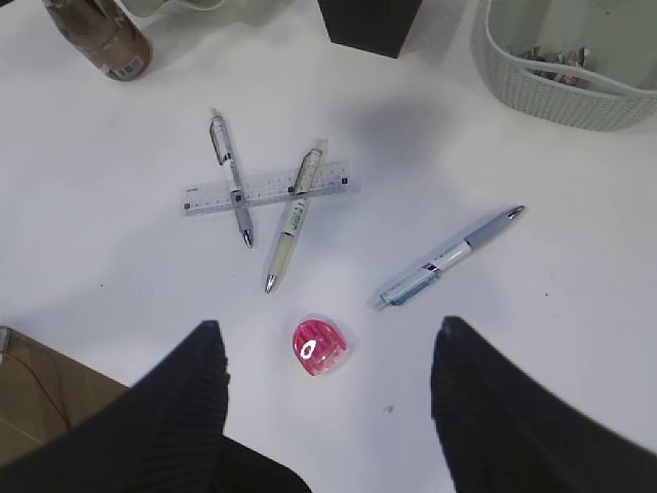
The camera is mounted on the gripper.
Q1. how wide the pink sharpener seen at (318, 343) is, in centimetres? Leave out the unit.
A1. 3.9

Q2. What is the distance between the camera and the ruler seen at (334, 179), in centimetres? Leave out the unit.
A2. 45.5

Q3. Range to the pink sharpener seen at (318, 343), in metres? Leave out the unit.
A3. 0.405

